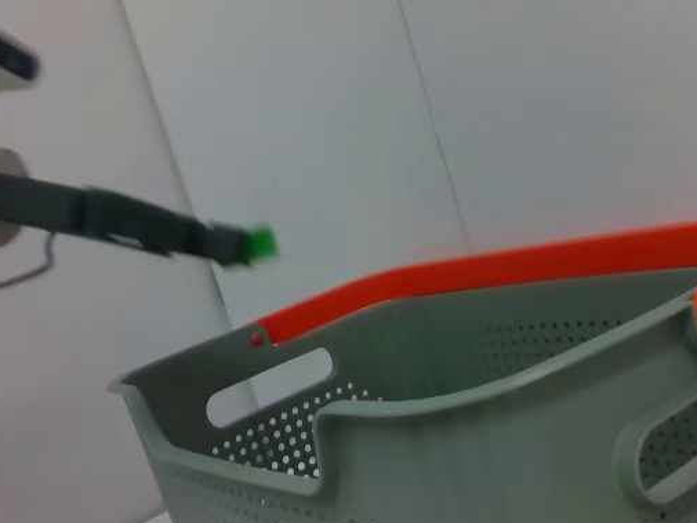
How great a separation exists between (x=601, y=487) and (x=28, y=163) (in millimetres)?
705

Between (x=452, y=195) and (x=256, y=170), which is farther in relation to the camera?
(x=256, y=170)

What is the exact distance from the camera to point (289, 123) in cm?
74.5

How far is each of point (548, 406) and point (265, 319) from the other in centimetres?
37.6

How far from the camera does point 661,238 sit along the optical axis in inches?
18.51

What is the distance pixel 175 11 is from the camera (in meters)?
0.83

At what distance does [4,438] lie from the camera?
0.81m

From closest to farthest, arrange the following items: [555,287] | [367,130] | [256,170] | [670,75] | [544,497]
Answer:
[544,497] < [670,75] < [555,287] < [367,130] < [256,170]

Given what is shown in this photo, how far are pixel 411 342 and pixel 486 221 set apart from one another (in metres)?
0.12

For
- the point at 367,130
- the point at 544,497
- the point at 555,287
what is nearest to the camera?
the point at 544,497

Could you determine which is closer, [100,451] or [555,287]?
[555,287]

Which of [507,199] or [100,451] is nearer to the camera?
[507,199]

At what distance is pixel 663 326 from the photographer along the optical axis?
0.30m

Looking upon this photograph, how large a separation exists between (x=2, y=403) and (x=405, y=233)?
43.6 cm

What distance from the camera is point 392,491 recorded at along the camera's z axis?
0.30 meters

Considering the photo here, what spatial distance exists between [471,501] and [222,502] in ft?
0.62

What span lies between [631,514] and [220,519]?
0.744 ft

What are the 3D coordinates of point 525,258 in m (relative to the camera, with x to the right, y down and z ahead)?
(0.118, -0.002, 0.559)

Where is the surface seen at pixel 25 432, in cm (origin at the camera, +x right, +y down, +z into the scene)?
(-31.6, 16.8, 82.1)

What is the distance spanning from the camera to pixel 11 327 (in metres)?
0.82

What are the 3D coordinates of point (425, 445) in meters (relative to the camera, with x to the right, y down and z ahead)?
(0.026, 0.062, 0.282)

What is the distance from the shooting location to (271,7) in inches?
28.24

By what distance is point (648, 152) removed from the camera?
481mm
